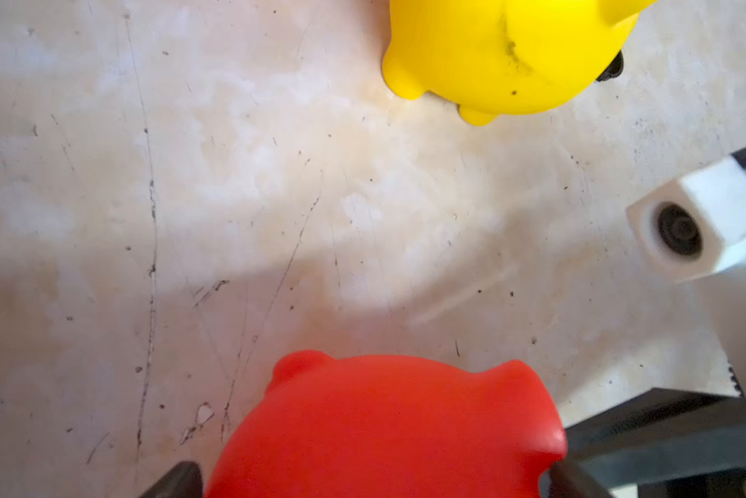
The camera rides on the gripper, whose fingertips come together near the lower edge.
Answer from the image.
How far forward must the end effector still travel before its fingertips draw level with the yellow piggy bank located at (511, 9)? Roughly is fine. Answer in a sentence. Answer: The remaining forward travel before the fingers are even with the yellow piggy bank located at (511, 9) is 11 cm.
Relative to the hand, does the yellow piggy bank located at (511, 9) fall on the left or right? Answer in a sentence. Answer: To bring the tool in line with the yellow piggy bank located at (511, 9), nudge it right.
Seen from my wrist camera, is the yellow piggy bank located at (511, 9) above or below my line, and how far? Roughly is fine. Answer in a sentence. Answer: Aligning the fingers with the yellow piggy bank located at (511, 9), as seen in the wrist camera, takes a vertical move of 10 cm up.
